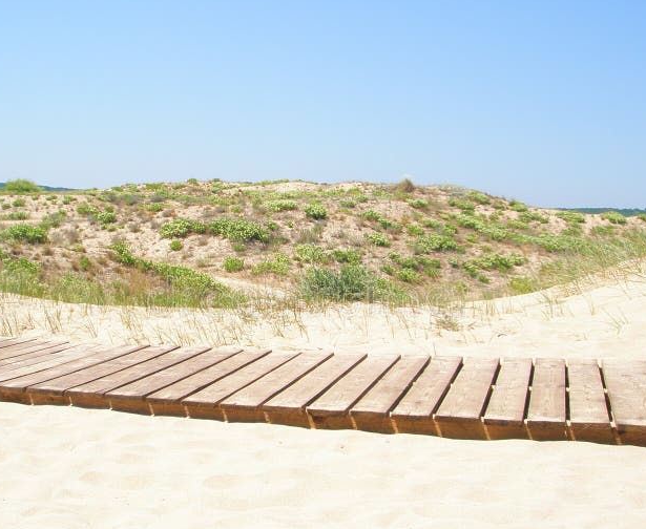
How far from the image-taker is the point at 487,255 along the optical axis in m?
22.6

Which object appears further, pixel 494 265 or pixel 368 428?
pixel 494 265

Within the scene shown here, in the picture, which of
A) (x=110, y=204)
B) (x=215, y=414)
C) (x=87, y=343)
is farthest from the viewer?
(x=110, y=204)

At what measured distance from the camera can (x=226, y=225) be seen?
75.8 feet

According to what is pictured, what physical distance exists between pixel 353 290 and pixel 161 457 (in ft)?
18.3

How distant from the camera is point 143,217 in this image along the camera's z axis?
24491 millimetres

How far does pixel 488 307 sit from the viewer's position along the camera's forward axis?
24.5 ft

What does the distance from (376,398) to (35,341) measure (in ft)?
11.5

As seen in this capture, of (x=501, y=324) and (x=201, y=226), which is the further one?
(x=201, y=226)

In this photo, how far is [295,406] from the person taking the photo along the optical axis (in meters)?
3.93

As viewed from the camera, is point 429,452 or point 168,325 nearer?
point 429,452

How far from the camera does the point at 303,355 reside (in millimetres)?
5278

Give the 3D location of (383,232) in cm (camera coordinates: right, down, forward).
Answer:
(213, -112, 2436)

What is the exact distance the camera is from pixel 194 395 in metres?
4.25

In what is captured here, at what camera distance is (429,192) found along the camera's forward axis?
3225 centimetres

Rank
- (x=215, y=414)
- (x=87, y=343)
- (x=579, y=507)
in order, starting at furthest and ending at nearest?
(x=87, y=343) > (x=215, y=414) > (x=579, y=507)

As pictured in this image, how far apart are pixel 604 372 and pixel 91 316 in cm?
542

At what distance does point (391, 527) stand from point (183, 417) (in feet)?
6.33

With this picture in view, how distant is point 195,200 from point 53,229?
674 centimetres

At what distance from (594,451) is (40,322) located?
5.87 m

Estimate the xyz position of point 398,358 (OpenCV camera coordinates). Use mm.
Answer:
(556, 694, 5082)

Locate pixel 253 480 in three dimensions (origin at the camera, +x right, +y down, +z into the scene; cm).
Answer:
(-32, 99, 311)

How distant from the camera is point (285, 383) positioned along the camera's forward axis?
4.46m
